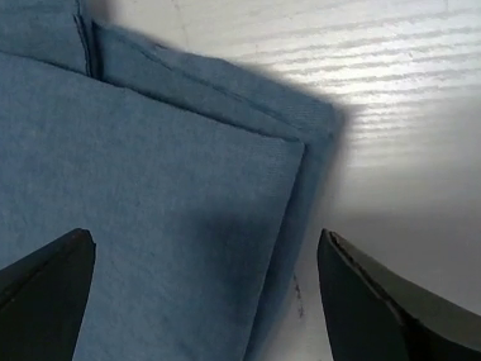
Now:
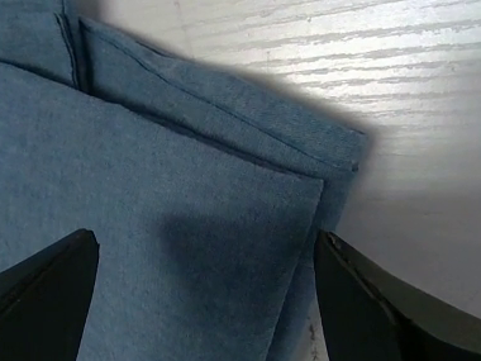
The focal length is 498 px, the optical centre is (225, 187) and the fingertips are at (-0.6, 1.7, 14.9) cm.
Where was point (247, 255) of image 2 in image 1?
[240, 210]
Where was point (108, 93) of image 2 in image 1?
[118, 81]
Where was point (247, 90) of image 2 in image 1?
[239, 73]
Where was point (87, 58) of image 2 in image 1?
[99, 54]
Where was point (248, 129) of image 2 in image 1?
[241, 106]
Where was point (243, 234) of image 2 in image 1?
[237, 192]
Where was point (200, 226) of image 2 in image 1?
[200, 189]
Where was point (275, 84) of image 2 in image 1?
[262, 71]
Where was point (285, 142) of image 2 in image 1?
[272, 115]
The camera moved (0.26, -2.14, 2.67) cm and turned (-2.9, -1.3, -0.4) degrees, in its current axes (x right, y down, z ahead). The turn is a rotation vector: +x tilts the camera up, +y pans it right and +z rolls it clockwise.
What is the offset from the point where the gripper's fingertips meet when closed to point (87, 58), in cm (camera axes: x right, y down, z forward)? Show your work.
Same point in image 1: (99, 54)
Lens distortion: small
Corrected for the turn = (99, 54) rotated by (2.9, 1.3, 0.4) degrees = (110, 27)
Disparity in y = 27 - 58 = -31 px
Pixels from centre = 27 - 187 = -160 px
Depth = (focal length · move down - pixels from centre · move ahead) / disparity = (498 · (-2.14) - (-160) · 2.67) / (-31) = (-1065.72 - (-427.2)) / (-31) = -638.52 / (-31) = 20.6 cm
Right of the camera = (x - centre x) · depth / focal length = (87 - 225) · 20.6 / 498 = -5.7 cm
Down from the camera = (y - centre y) · depth / focal length = (58 - 187) · 20.6 / 498 = -5.3 cm
Offset = (right, down, depth) - fingertips = (-5.7, -5.3, 20.6) - (-0.6, 1.7, 14.9) = (-5.1, -7.0, 5.7) cm
Is that point where the fingertips would close? no
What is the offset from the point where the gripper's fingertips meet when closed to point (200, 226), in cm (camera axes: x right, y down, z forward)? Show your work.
Same point in image 1: (200, 189)
Lens distortion: small
Corrected for the turn = (200, 189) rotated by (2.9, 1.3, 0.4) degrees = (211, 164)
Disparity in y = 164 - 226 = -62 px
Pixels from centre = 164 - 187 = -23 px
Depth = (focal length · move down - pixels from centre · move ahead) / disparity = (498 · (-2.14) - (-23) · 2.67) / (-62) = (-1065.72 - (-61.41)) / (-62) = -1004.31 / (-62) = 16.2 cm
Right of the camera = (x - centre x) · depth / focal length = (200 - 225) · 16.2 / 498 = -0.8 cm
Down from the camera = (y - centre y) · depth / focal length = (226 - 187) · 16.2 / 498 = 1.3 cm
Offset = (right, down, depth) - fingertips = (-0.8, 1.3, 16.2) - (-0.6, 1.7, 14.9) = (-0.2, -0.4, 1.3) cm
Is that point where the fingertips would close? maybe
